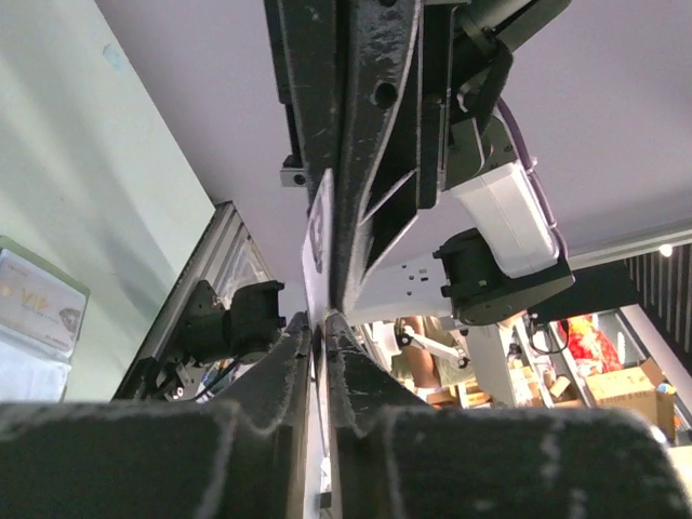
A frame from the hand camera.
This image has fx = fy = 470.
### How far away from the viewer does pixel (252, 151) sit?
780 millimeters.

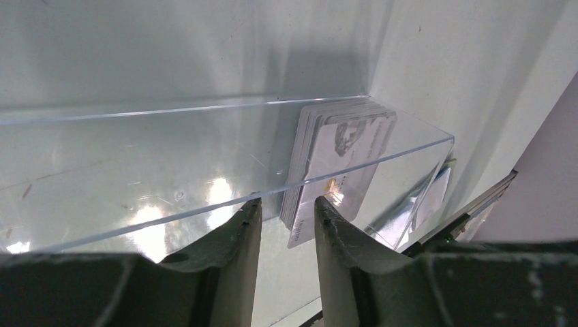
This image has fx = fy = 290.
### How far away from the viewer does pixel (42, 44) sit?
88 millimeters.

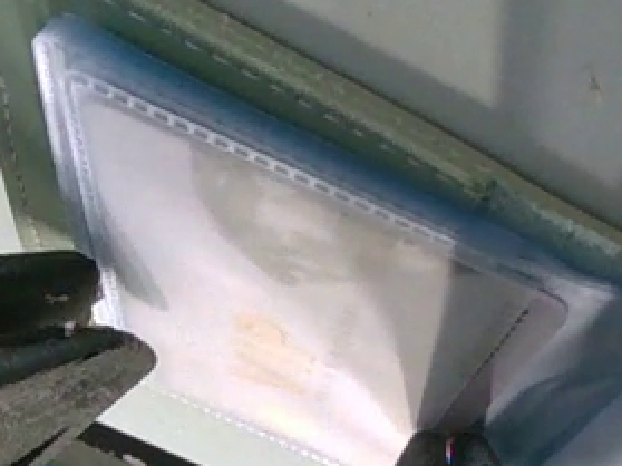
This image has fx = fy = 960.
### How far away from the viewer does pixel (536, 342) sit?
106 millimeters.

